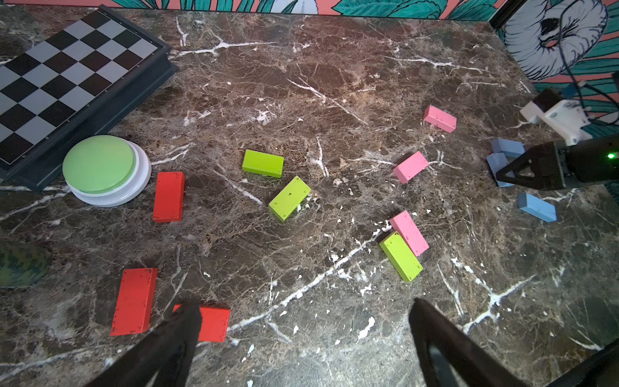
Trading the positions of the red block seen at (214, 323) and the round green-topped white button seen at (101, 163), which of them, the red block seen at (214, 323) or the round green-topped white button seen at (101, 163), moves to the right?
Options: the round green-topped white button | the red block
the round green-topped white button

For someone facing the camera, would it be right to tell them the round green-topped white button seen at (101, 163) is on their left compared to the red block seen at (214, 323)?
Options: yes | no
no

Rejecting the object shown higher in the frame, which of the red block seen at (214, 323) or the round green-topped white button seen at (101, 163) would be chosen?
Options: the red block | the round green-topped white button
the red block

